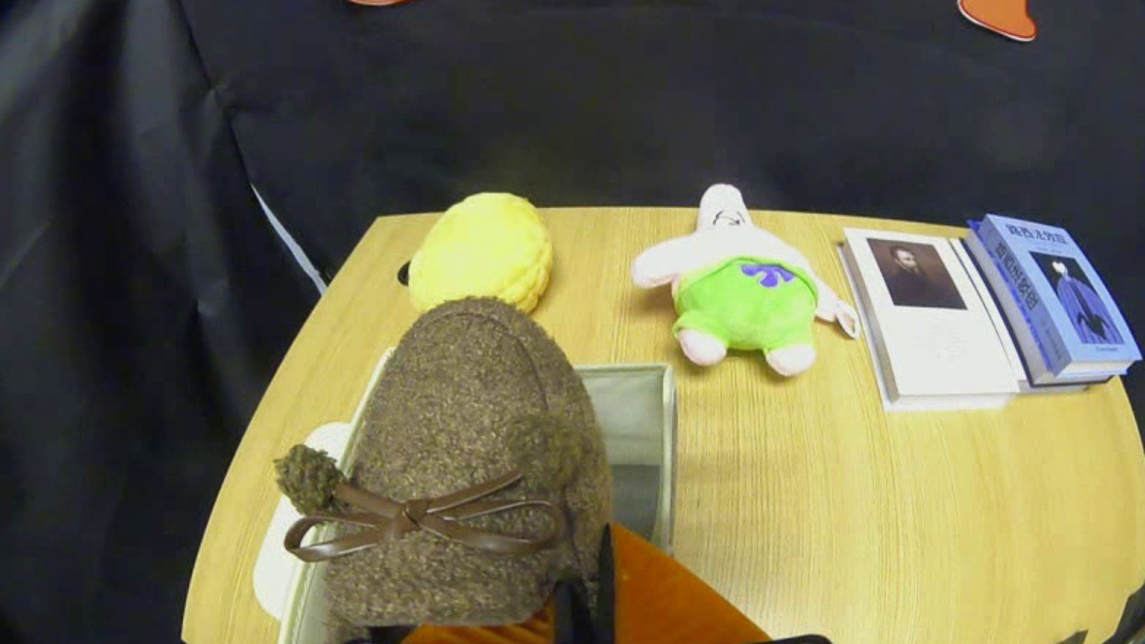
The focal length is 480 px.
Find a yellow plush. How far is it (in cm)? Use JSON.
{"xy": [486, 255], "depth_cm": 46.8}
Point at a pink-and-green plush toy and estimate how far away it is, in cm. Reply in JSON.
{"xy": [753, 299], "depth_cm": 39.2}
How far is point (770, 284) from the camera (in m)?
0.39
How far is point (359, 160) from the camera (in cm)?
74.2
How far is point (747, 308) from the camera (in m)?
0.39
